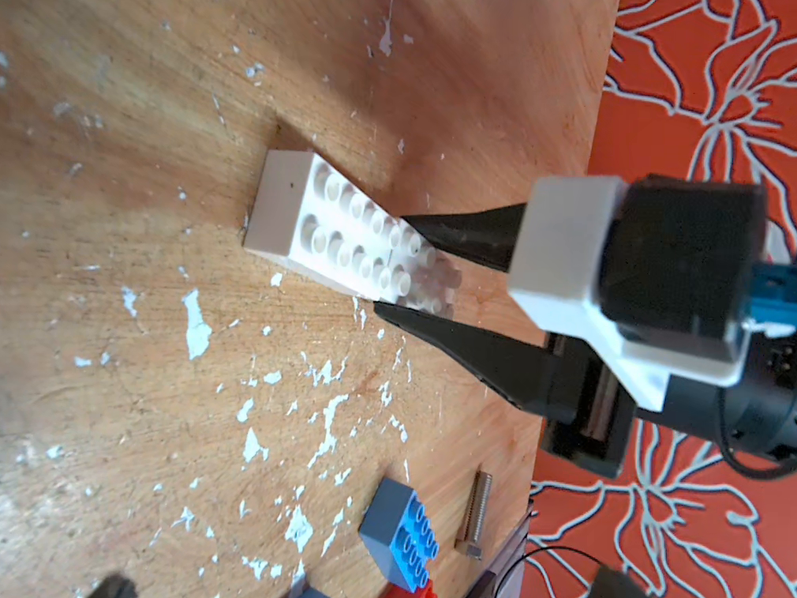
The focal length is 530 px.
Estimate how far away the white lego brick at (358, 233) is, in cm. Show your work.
Actual span ≈ 3.3 cm
Edges: (333, 288), (373, 202)
Span in the image = sqrt((373 - 333)^2 + (288 - 202)^2) = 95 px
Depth = focal length * actual span / span in the image = 530 * 3.3 / 95 = 18.4 cm
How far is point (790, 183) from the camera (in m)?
0.618
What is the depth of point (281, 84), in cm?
17.2
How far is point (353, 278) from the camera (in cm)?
19.2
